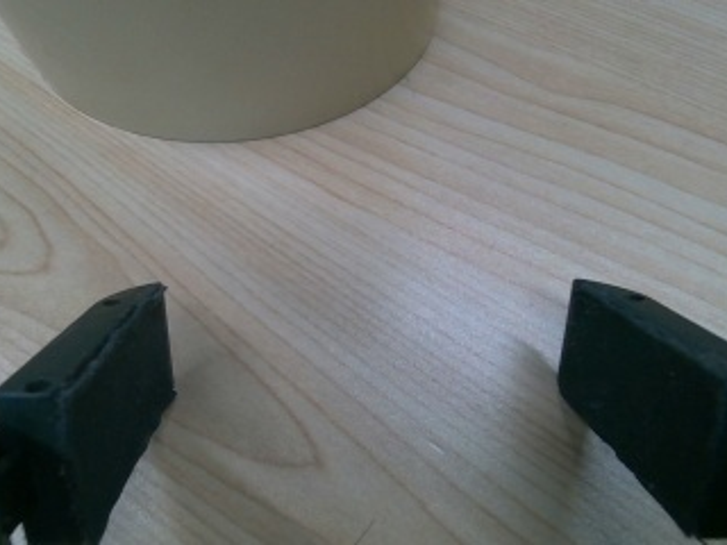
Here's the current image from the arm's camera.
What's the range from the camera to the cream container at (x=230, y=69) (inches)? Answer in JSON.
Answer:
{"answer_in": 4.4}
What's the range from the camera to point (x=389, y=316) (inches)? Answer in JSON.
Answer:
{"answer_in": 4.3}
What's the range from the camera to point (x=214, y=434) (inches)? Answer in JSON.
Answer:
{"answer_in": 3.7}
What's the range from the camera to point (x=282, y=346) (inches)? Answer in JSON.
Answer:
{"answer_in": 4.1}
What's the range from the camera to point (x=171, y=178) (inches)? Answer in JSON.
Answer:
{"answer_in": 4.8}
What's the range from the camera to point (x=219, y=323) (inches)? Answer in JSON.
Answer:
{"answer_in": 4.1}
